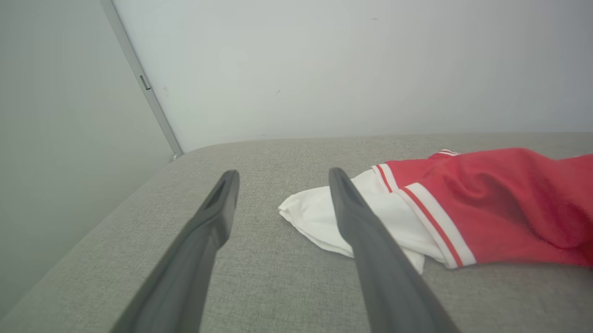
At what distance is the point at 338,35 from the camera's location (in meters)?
0.442

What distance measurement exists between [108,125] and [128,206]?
297 mm

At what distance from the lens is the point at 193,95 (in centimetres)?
58.6

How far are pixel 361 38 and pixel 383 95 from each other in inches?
4.92

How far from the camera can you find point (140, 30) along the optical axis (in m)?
0.518

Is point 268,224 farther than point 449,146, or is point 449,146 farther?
point 449,146

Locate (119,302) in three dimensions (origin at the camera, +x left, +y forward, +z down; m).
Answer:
(0.146, 0.182, 0.121)

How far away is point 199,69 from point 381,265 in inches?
23.44

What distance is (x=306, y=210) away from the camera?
8.69 inches

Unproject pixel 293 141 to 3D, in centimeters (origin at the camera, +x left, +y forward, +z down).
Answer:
(0.1, 38.6, -3.0)

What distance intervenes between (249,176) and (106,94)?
43.3 cm

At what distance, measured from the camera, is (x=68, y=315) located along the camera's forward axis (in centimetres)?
18.0

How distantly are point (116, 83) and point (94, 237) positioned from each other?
399 mm

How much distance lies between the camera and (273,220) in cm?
22.5

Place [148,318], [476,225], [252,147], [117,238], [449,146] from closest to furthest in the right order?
[148,318] → [476,225] → [117,238] → [449,146] → [252,147]

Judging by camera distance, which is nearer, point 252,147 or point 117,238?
point 117,238

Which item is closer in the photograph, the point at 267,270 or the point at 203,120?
the point at 267,270

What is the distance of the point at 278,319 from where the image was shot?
0.493 feet

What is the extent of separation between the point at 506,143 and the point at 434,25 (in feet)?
0.824

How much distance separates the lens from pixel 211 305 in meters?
0.166

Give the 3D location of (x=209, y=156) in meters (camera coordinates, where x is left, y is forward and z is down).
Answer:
(0.147, 0.394, -0.005)

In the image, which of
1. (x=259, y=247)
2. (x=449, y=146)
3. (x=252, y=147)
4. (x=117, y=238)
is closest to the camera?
(x=259, y=247)

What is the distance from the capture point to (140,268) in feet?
0.680
